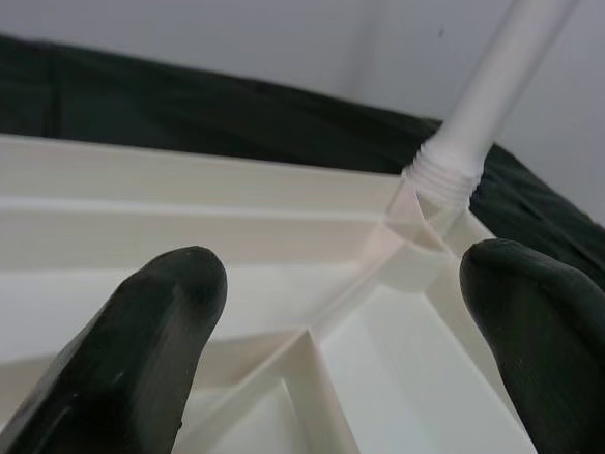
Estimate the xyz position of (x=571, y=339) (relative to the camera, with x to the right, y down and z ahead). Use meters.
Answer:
(0.043, 0.018, 0.066)

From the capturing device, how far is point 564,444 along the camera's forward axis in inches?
2.67

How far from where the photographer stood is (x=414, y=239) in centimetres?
24.9

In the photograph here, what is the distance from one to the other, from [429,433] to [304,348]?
0.188 feet

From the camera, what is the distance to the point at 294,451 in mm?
136

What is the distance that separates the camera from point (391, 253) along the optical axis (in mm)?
236

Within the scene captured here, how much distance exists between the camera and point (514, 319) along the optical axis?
81mm

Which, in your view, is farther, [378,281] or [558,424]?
[378,281]

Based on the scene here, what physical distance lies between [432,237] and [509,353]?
0.552 ft

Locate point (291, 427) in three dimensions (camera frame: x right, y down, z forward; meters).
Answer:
(-0.004, 0.068, 0.142)

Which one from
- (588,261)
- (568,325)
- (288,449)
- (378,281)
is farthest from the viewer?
(588,261)

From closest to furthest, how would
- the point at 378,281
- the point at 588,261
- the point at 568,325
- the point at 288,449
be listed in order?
the point at 568,325 < the point at 288,449 < the point at 378,281 < the point at 588,261

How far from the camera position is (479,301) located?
0.091 metres

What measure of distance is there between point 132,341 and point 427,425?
137 mm

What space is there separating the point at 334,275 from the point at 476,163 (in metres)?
0.130

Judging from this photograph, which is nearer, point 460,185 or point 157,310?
point 157,310

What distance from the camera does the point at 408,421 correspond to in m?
0.159

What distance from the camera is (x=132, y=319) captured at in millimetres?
64

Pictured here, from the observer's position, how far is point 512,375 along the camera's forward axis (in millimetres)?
83

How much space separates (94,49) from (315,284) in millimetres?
305

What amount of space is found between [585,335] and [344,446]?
96mm

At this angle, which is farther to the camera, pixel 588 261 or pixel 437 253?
pixel 588 261

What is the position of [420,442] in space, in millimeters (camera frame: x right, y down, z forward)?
(44, 80, 152)
